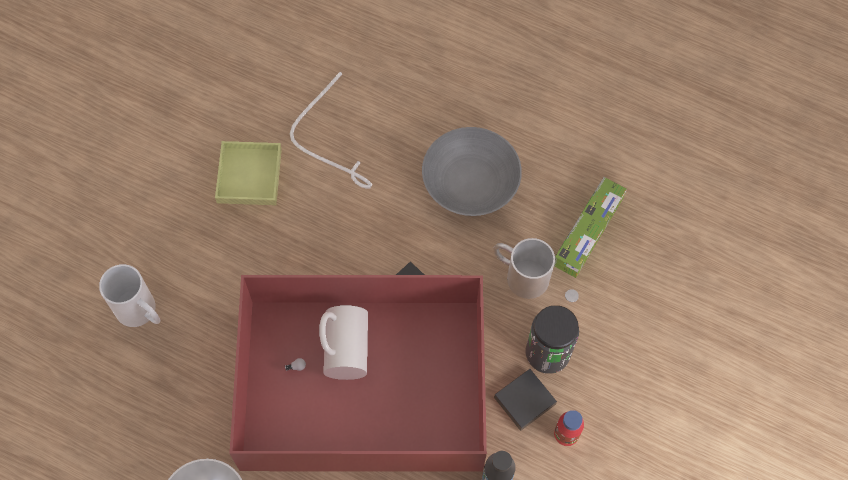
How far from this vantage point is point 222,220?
2147mm

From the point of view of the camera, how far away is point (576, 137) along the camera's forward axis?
2222 millimetres

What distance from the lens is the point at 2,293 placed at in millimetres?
2087

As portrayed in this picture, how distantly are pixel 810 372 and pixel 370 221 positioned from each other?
2.650ft

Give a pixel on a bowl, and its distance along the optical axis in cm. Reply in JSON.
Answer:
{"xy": [471, 171], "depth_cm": 218.7}

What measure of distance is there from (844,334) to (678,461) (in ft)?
1.246

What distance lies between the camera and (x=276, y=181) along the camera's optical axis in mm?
2155

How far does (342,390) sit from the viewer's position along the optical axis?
201.8 cm

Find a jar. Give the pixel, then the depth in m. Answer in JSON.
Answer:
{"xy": [552, 339], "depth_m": 1.914}

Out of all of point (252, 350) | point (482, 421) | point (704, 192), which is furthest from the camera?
point (704, 192)

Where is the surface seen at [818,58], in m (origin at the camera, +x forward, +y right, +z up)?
(2.296, 0.759, 0.349)

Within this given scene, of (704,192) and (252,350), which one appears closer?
(252,350)

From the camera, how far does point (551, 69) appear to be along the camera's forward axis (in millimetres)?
2281

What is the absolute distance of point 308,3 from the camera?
7.670ft

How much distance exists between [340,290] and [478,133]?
39.9cm

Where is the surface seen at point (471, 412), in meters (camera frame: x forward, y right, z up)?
(2.004, 0.080, -0.290)

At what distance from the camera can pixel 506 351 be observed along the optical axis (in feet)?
6.729

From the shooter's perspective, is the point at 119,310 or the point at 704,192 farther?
the point at 704,192

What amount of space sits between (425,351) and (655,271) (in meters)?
0.435
